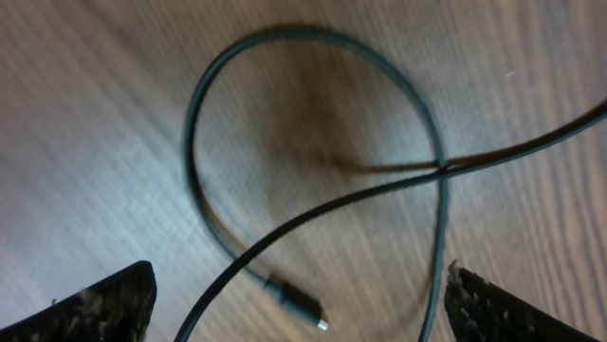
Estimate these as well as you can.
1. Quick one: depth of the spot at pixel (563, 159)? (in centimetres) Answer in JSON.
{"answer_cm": 14.0}
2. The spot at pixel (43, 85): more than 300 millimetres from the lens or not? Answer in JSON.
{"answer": false}
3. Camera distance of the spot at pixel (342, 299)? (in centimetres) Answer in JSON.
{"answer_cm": 16.8}
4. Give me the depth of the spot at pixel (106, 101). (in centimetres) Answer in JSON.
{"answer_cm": 13.4}
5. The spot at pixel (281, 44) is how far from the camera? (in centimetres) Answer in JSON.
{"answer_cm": 12.6}
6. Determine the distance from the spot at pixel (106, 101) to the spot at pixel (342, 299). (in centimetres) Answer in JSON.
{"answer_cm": 15.2}
